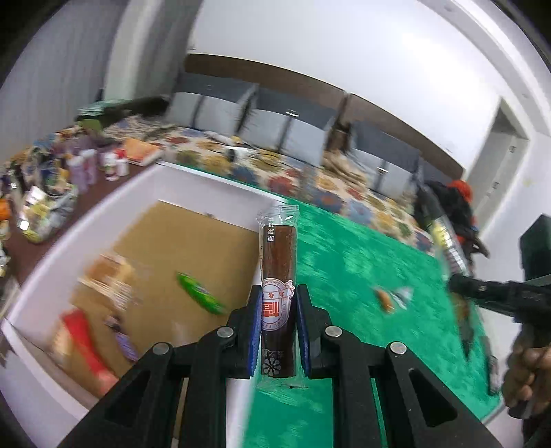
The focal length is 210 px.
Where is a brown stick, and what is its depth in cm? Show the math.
Location: (278, 265)
Edges: (262, 291), (294, 291)
Size in the image = 294 − 262 = 32 px
Real size ≈ 1.7 cm
Distance = focal length × real size ÷ size in the image = 210 × 1.7 ÷ 32 = 11.2 cm
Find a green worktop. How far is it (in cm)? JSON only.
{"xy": [344, 262], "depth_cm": 53.5}
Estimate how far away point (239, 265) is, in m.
0.411
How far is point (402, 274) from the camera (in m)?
0.581
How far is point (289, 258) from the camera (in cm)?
11.5
